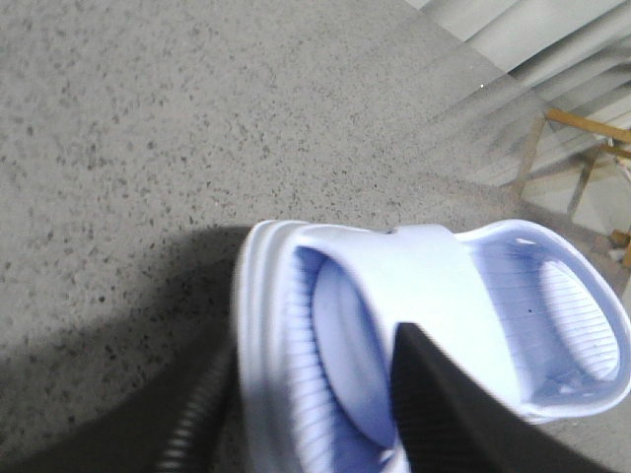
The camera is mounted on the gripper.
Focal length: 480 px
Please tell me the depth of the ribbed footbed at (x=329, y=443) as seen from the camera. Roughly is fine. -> 0.14 m
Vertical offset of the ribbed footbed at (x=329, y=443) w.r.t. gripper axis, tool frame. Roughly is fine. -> down 0.04 m
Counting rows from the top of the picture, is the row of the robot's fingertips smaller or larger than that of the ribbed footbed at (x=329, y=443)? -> smaller
